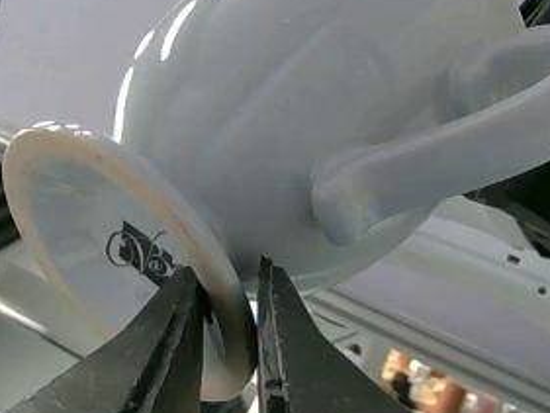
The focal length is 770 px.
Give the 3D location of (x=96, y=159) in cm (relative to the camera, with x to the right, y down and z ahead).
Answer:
(-3.1, -0.8, 13.1)

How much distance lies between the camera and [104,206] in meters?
0.149

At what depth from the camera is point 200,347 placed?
0.131 meters

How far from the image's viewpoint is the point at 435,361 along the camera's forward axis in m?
0.879

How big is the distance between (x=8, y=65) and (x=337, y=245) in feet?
2.962

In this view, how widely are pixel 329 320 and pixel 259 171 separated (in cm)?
77.8

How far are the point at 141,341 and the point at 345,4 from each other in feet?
0.269

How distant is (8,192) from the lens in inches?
5.97

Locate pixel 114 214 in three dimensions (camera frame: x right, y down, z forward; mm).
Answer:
(-31, 2, 150)

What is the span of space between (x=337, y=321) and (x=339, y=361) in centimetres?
82.2

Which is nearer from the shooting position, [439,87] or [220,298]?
[220,298]

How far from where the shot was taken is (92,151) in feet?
0.430

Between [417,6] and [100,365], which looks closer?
[100,365]

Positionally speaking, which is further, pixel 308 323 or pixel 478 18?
pixel 478 18

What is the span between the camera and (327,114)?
14.5 cm

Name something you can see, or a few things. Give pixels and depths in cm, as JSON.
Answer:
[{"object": "mug", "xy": [302, 92], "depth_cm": 14.5}]

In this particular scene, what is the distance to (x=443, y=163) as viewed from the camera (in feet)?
0.450

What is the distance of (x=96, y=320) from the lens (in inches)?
6.54
